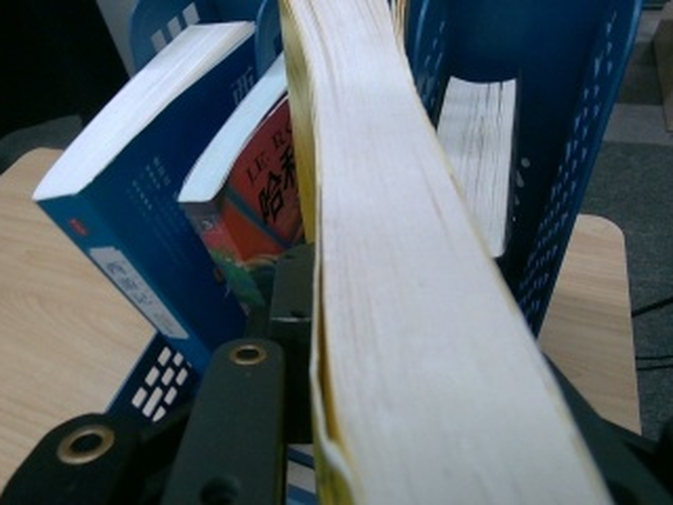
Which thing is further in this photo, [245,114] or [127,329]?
[127,329]

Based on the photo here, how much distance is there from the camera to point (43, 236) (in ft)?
1.78

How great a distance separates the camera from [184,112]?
9.53 inches

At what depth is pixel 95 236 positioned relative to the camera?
21.3 centimetres

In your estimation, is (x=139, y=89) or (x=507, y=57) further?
(x=507, y=57)

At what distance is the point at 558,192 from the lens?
28.9 centimetres

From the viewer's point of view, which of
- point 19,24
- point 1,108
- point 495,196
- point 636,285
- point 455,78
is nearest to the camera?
point 495,196

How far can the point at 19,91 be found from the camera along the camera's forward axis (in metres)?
1.50

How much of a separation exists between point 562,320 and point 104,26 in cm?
159.4

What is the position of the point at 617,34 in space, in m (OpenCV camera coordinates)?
(0.123, -0.095, 0.205)

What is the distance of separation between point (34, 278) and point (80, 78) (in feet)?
4.01

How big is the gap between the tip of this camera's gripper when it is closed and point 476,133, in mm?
161

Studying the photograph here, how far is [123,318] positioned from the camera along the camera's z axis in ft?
1.48

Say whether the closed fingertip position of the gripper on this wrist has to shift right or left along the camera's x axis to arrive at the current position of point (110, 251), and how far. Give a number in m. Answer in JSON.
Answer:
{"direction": "left", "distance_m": 0.115}

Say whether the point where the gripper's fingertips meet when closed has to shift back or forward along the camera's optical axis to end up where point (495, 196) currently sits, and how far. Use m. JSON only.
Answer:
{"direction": "forward", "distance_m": 0.096}

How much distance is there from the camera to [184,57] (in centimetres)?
26.7

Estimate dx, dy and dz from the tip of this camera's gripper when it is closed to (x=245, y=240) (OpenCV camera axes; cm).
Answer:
(-4.5, -1.2, 9.6)

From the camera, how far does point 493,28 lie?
0.27 meters

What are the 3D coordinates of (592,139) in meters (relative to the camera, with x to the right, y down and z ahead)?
(0.115, -0.051, 0.211)

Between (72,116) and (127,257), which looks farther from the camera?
(72,116)

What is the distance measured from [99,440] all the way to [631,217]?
4.636ft

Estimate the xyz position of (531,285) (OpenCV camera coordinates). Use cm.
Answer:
(13.2, 2.2, 31.9)

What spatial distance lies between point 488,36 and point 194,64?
0.17m

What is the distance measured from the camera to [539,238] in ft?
1.10

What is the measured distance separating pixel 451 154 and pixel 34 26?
1.59m

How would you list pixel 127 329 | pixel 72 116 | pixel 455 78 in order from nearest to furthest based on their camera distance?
pixel 455 78
pixel 127 329
pixel 72 116

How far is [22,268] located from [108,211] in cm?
40.4
